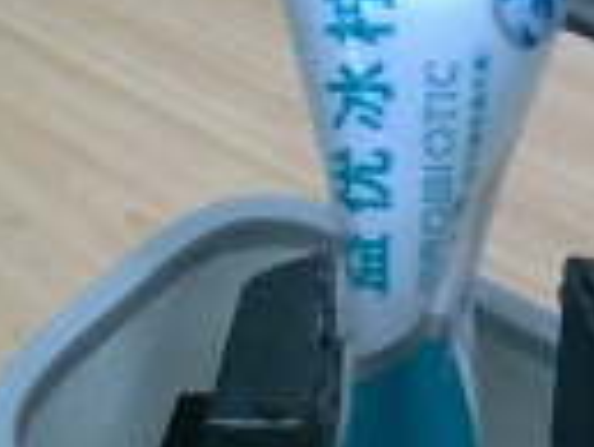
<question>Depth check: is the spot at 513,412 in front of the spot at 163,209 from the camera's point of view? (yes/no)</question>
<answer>Yes</answer>
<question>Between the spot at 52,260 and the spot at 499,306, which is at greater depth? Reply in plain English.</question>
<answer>The more distant is the spot at 52,260.</answer>
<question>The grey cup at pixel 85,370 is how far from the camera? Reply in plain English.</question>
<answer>I'd say 17.1 cm.</answer>
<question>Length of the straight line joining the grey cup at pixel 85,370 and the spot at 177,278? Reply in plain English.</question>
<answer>Looks like 2.3 cm.</answer>
